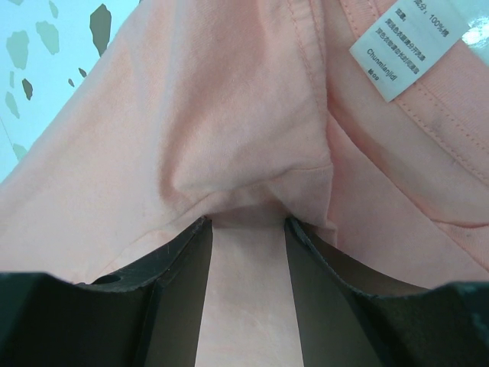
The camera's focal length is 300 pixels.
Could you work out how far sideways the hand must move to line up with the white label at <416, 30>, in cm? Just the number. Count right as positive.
5.9
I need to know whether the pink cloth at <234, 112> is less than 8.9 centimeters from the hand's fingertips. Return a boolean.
true
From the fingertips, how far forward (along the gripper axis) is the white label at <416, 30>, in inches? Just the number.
1.0
